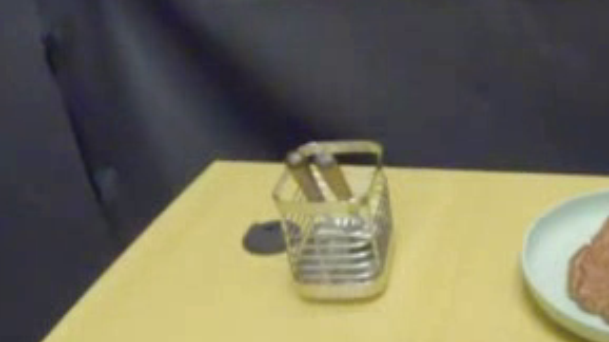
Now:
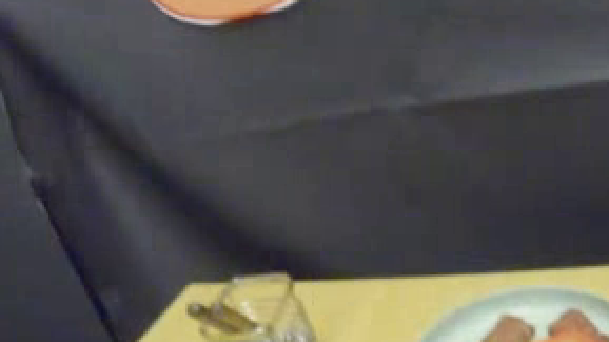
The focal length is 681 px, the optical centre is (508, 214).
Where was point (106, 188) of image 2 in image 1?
[126, 53]
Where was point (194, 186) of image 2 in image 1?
[236, 51]
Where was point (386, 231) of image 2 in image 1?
[448, 126]
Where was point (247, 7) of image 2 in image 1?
out of view
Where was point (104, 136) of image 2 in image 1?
out of view
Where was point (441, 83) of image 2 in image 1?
out of view
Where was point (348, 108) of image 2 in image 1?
out of view
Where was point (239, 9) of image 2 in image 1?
out of view
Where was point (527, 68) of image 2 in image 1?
out of view
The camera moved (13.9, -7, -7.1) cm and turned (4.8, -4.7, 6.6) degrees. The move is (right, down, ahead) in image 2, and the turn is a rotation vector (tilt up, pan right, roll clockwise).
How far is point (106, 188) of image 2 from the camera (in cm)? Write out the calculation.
Match in image 1: (126, 53)
Lens distortion: too large to triangulate
Depth ≈ 82.6 cm
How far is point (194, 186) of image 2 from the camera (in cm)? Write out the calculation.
Match in image 1: (236, 51)
Lens distortion: too large to triangulate
Depth ≈ 82.3 cm
